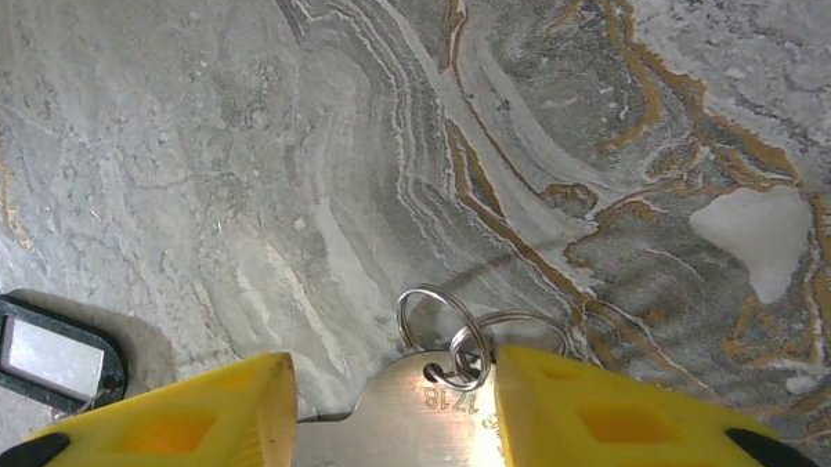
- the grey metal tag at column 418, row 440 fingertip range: 3 cm
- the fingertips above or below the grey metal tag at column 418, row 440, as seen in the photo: above
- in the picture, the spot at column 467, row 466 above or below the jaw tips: below
